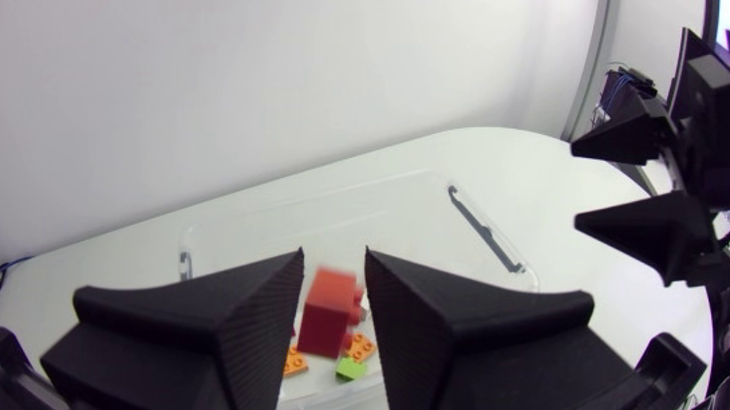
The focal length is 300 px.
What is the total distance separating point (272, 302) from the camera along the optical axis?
72 millimetres

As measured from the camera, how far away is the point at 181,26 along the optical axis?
1.043 ft

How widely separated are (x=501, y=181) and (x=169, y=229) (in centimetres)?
66.6

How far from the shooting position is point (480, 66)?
0.701 meters

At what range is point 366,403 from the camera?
300 mm

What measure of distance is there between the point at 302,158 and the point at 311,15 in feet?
0.925

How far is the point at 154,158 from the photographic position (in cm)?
42.2

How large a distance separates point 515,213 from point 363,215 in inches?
14.44

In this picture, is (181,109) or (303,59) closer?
(181,109)

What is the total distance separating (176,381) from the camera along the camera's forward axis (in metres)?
0.032

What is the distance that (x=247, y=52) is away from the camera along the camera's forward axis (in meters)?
0.403

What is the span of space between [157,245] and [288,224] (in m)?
0.314

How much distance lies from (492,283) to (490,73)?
0.678 m

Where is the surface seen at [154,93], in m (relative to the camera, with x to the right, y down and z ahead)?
(-0.317, -0.165, 0.357)

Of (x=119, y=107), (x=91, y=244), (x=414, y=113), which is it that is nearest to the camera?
(x=119, y=107)

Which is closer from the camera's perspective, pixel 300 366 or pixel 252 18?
pixel 300 366

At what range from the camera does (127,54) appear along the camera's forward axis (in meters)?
0.294

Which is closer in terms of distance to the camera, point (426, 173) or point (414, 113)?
point (426, 173)

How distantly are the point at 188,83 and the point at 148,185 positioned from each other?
205 millimetres

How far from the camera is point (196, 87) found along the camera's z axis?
0.393m

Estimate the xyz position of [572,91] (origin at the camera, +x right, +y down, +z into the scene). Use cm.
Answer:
(101.9, -50.5, 113.9)

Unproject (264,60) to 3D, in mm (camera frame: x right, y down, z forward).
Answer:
(-158, -230, 427)

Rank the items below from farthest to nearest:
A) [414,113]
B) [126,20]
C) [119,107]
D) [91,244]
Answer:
[414,113]
[91,244]
[119,107]
[126,20]
